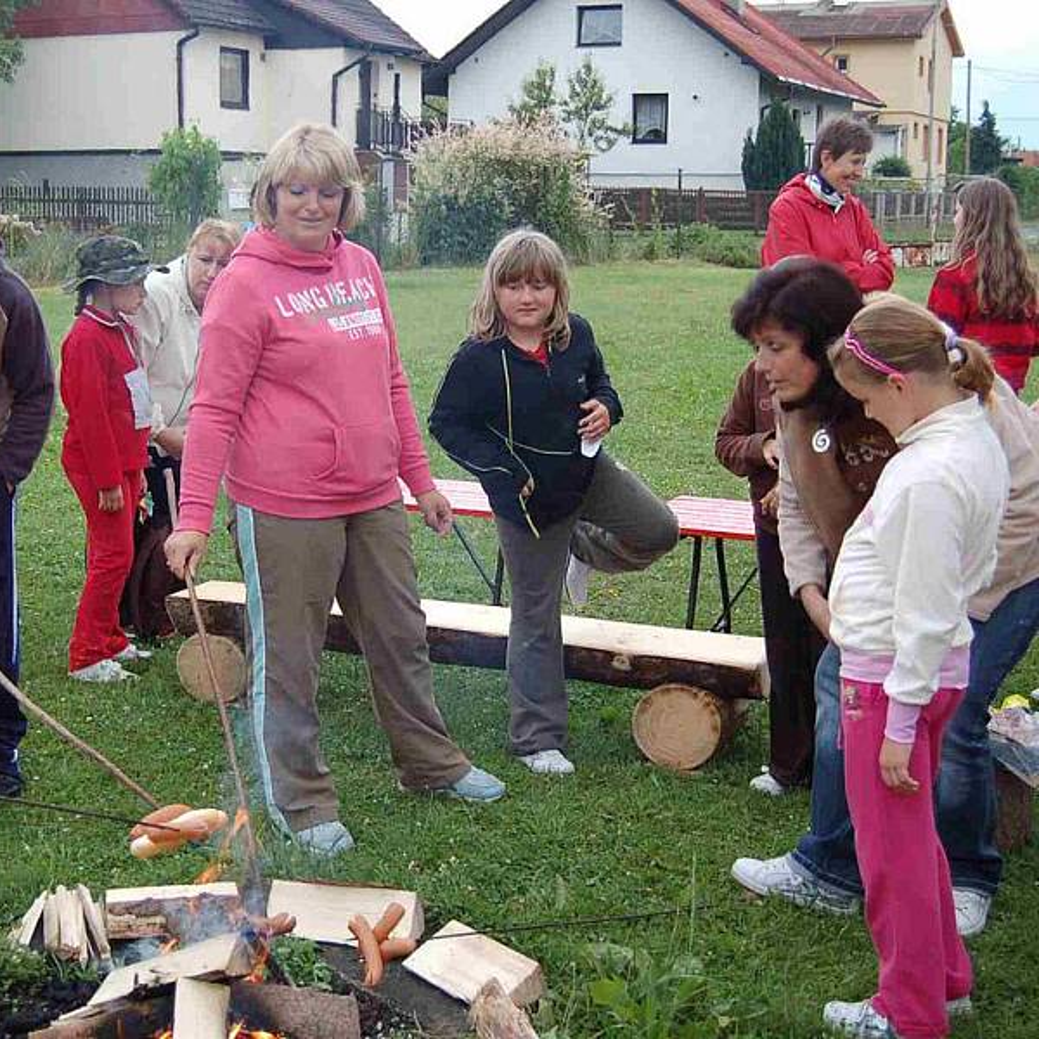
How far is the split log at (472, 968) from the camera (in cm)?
375.2
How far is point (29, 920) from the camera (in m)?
3.88
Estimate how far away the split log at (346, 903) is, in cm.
403.1
